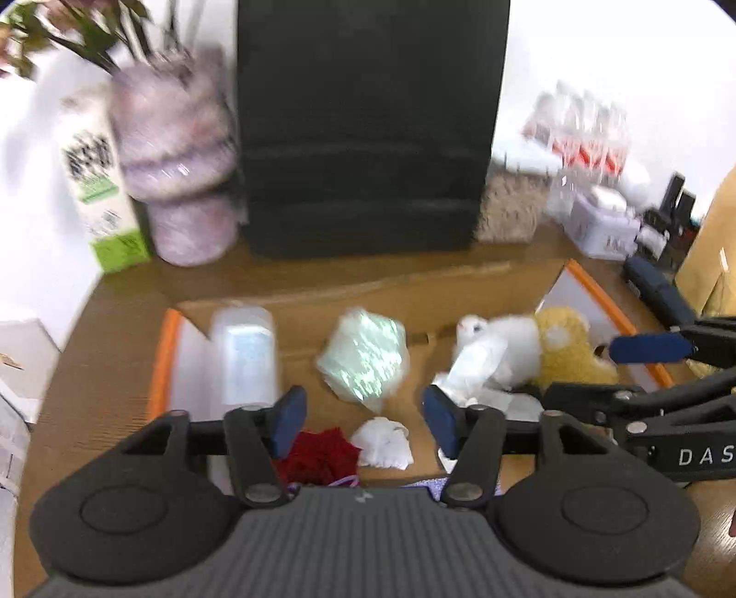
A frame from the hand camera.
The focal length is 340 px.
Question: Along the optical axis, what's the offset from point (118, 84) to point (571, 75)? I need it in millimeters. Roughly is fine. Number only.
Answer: 137

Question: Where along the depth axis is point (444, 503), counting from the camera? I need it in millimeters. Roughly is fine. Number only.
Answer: 58

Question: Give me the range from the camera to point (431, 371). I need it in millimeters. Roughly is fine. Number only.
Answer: 267

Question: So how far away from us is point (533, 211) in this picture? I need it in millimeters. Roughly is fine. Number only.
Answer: 392

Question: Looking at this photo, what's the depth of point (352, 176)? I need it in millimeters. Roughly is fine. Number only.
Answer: 327

